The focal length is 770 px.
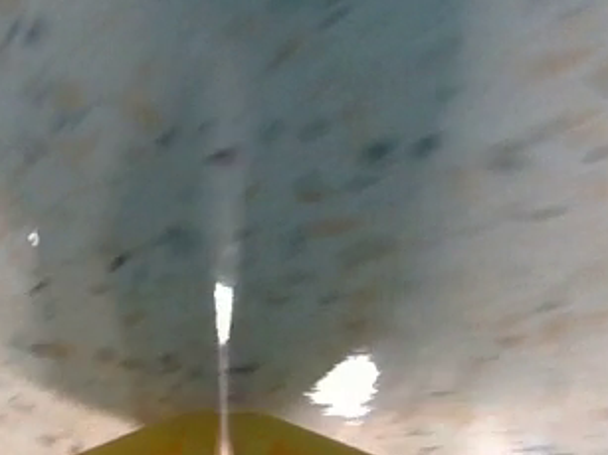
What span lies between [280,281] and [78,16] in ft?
0.116

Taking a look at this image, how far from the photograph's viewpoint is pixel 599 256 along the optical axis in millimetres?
86

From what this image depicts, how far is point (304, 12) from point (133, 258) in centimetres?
3.2

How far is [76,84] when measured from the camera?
0.224 ft

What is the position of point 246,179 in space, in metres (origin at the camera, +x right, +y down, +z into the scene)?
(-0.006, -0.005, 0.076)

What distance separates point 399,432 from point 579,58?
2.03 inches

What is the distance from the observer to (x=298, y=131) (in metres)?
0.073

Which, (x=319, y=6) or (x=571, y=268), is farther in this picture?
(x=571, y=268)

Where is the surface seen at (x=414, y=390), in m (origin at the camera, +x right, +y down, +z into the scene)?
(0.013, 0.019, 0.096)

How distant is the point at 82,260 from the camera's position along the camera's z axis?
80 mm

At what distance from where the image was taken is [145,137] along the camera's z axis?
0.072 meters

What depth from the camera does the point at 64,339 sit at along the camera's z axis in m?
0.087

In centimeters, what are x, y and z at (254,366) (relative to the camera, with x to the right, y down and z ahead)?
(-0.6, 1.6, 9.1)

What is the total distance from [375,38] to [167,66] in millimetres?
19

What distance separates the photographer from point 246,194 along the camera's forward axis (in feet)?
0.253

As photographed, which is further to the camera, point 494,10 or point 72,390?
point 72,390

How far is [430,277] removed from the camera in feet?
0.280

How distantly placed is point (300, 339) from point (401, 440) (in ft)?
0.073

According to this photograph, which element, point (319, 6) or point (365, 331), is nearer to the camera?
point (319, 6)

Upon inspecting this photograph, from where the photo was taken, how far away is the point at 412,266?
84 millimetres

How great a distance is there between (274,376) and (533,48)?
4.7 cm
